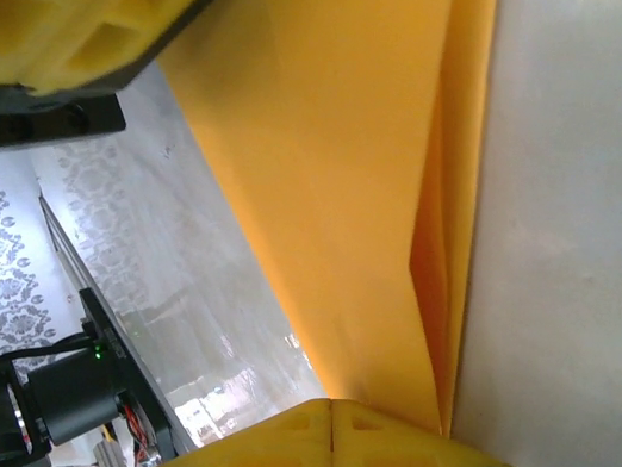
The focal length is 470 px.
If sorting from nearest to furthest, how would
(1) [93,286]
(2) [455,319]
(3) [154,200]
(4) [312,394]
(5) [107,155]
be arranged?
(2) [455,319]
(4) [312,394]
(3) [154,200]
(5) [107,155]
(1) [93,286]

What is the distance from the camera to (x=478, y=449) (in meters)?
0.069

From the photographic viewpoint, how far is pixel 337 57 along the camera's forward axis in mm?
61

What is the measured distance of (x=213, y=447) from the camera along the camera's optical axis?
0.233 feet

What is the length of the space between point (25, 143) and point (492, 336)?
93 millimetres

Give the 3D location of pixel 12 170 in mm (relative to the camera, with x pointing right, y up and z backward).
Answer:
(-352, 74, -564)

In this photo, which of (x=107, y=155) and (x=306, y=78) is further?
(x=107, y=155)

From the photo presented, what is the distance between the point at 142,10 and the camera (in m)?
0.067

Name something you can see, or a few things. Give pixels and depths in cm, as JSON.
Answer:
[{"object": "paper", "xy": [352, 184], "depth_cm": 6.7}]

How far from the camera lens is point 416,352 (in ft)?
0.227

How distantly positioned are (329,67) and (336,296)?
0.119ft

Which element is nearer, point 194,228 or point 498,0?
point 498,0

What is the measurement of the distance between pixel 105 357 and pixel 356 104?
374mm

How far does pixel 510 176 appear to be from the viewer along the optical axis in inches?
2.03

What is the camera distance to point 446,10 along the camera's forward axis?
0.159 ft

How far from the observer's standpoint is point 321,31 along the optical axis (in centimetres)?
6.2

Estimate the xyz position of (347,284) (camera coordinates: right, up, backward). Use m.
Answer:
(0.006, -0.008, -0.075)
